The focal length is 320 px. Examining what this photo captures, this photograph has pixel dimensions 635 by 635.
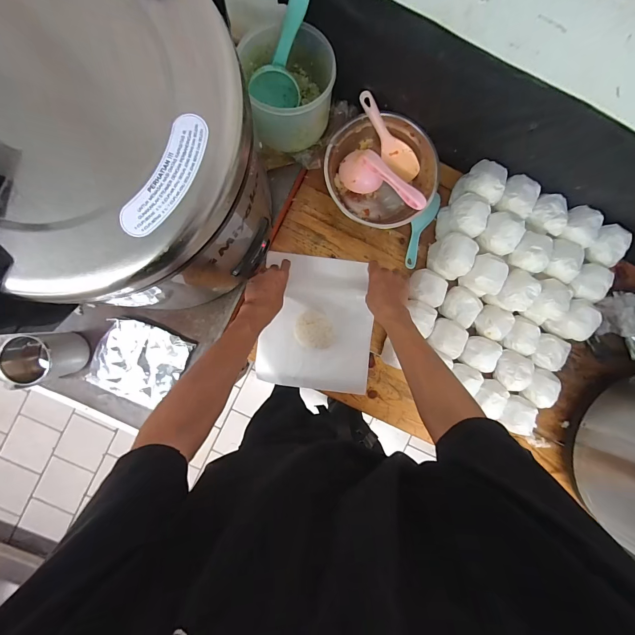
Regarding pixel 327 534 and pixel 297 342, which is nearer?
pixel 327 534

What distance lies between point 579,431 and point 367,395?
18.58 inches

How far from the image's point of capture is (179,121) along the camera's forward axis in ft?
0.985

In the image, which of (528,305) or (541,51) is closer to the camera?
(541,51)

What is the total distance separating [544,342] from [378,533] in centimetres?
58.9

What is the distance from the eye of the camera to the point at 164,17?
0.315 metres

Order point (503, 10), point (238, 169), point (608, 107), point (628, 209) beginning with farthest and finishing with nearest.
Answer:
point (628, 209) → point (608, 107) → point (503, 10) → point (238, 169)

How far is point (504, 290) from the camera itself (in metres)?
0.666

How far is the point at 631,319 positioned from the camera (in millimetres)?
691

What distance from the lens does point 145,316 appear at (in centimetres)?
63.3

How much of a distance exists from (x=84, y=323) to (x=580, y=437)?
1075 mm

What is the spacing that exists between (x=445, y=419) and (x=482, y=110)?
1.784ft

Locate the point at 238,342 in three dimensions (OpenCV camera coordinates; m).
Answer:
(-0.122, 0.039, 0.495)

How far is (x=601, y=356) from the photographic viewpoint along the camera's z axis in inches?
28.85

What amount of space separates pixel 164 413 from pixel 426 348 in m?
0.377

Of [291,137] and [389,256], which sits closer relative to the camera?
[291,137]

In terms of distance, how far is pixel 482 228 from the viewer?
662 mm

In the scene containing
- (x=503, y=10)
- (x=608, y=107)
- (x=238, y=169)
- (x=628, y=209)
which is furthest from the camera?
(x=628, y=209)

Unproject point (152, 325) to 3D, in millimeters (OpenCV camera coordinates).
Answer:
(-324, 16, 629)

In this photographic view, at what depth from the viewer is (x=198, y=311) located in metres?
0.643

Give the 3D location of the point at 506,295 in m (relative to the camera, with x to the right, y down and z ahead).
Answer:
(0.392, -0.047, 0.664)

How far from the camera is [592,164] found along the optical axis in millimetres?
564

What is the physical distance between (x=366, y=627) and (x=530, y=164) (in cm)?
76.5
